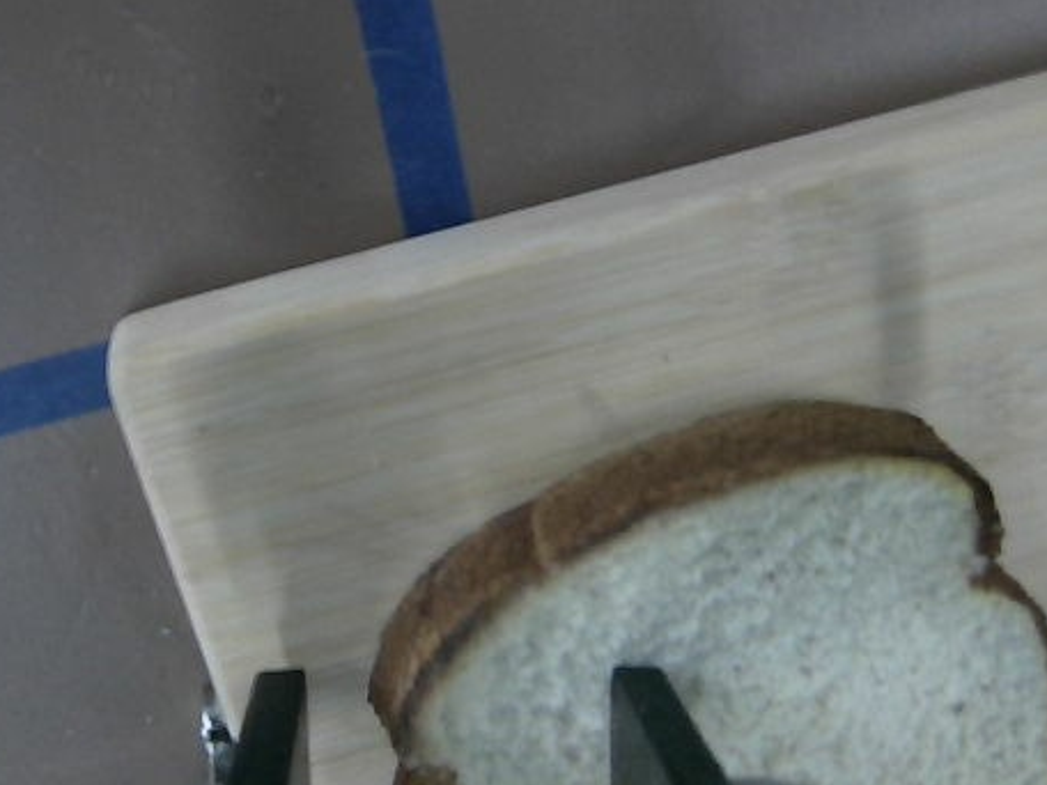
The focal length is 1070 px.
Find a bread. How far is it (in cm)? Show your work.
Position in the image: (790, 556)
Opposite edges: (371, 687), (1037, 610)
Size in the image = √((1037 - 371)² + (687 - 610)²) = 670 px
Physical size ≈ 9.8 cm
Distance = focal length · physical size / size in the image = 1070 · 9.8 / 670 = 15.7 cm
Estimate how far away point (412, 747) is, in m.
0.149
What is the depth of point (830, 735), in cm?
15.9
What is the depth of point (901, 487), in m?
0.144
